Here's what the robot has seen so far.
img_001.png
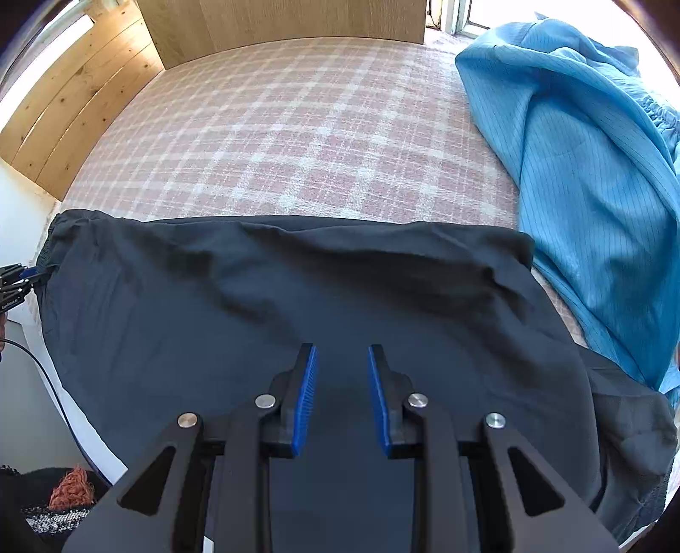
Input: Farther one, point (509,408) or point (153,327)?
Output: point (153,327)
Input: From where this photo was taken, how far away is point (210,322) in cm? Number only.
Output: 22.2
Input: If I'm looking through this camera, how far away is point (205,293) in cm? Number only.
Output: 23.1
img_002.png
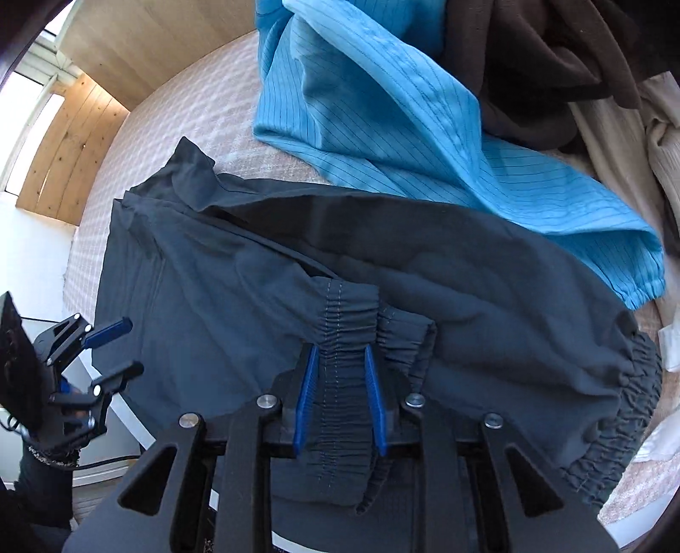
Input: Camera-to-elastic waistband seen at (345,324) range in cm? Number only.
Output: 12.3
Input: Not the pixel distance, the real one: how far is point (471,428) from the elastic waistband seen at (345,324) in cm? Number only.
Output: 7.4
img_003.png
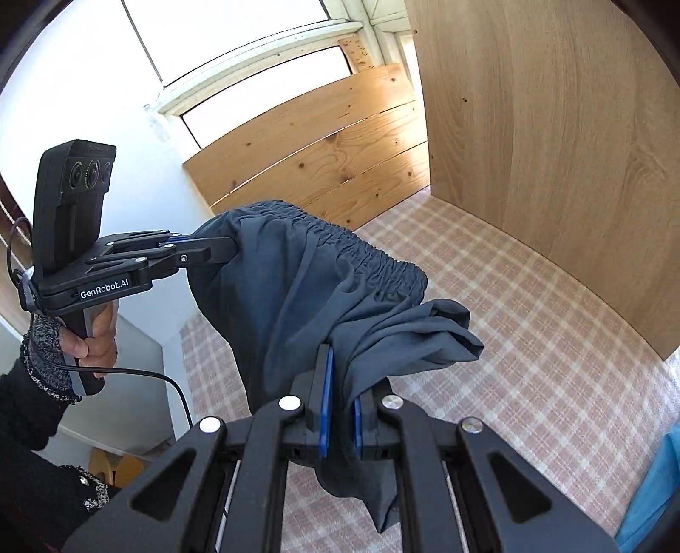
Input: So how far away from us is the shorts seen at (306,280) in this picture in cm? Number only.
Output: 14.4
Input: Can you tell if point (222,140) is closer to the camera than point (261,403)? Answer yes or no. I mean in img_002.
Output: no
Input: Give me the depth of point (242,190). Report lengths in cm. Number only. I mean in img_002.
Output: 18.1
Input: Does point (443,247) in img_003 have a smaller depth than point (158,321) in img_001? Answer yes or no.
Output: no
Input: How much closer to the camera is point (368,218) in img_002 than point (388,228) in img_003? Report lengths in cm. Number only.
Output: 33.2
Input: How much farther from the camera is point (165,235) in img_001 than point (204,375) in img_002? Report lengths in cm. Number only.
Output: 7.6
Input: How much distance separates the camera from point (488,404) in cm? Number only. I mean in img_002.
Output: 10.4
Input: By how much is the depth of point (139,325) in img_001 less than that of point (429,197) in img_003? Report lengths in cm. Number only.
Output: 24.2
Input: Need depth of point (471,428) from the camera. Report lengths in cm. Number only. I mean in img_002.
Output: 6.6
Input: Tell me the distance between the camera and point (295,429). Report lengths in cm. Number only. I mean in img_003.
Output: 7.2
